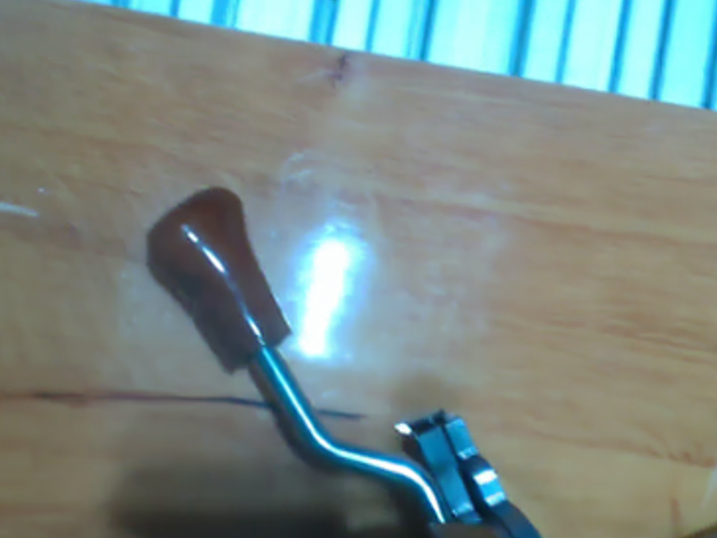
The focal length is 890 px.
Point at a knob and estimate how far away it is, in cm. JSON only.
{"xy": [203, 261], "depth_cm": 36.0}
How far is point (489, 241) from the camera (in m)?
0.41
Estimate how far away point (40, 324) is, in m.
0.40
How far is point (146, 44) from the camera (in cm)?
40.3
